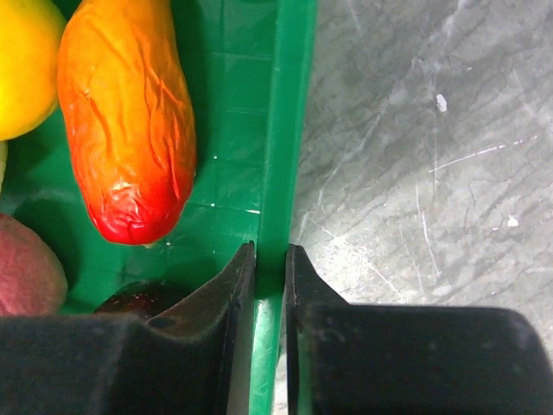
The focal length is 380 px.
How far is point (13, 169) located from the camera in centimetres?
21.1

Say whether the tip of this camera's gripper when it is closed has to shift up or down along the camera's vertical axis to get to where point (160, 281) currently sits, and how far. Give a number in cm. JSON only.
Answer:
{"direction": "down", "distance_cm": 2.5}

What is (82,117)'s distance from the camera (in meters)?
0.150

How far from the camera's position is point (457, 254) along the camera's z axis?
0.610ft

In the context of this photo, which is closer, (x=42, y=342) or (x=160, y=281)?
(x=42, y=342)

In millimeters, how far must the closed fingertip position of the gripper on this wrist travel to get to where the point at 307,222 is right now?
52

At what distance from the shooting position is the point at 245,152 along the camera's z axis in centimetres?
19.0

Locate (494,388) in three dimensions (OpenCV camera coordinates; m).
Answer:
(0.017, 0.014, 0.029)

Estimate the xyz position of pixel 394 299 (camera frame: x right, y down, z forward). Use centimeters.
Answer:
(6.4, 5.0, 20.0)

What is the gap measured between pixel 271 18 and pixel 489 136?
0.112 metres

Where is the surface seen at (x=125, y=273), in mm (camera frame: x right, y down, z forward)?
(-90, 39, 226)

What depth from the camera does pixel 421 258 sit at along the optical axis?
0.190 m

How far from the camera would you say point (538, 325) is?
7.41 inches

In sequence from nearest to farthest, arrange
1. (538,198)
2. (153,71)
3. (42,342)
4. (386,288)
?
(42,342), (153,71), (538,198), (386,288)

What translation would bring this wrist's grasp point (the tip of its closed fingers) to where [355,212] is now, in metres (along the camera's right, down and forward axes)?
(0.041, -0.016, 0.041)

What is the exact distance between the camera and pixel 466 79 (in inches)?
6.38

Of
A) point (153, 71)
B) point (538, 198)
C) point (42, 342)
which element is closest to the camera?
point (42, 342)

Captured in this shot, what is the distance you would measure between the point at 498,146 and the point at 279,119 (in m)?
0.109

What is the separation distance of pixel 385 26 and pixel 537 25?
6.2 cm

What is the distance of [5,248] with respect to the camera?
0.621 ft

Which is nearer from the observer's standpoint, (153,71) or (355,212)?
(153,71)

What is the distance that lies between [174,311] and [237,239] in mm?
124

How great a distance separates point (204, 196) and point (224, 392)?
0.486ft

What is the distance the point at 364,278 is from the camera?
0.200m

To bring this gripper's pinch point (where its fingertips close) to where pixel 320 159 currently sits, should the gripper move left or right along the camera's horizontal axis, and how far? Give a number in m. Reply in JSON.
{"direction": "right", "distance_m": 0.022}

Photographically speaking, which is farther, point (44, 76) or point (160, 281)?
point (160, 281)
